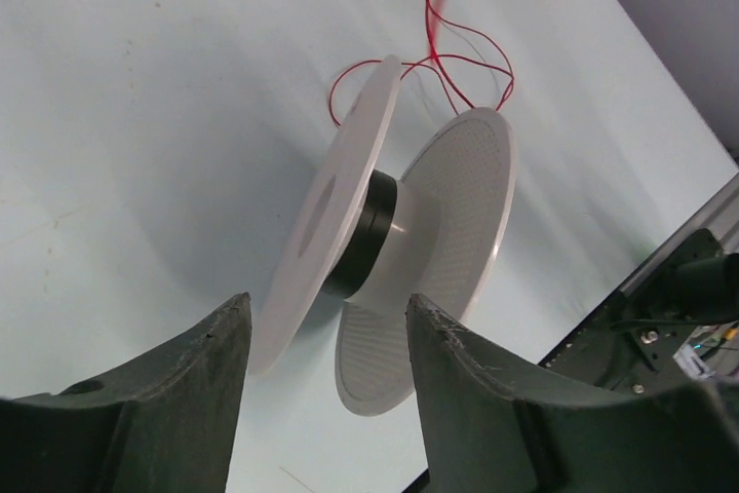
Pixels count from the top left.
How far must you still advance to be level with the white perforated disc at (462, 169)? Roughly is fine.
Roughly 10 centimetres ahead of the tips.

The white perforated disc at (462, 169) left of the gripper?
No

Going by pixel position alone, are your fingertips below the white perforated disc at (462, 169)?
Yes.

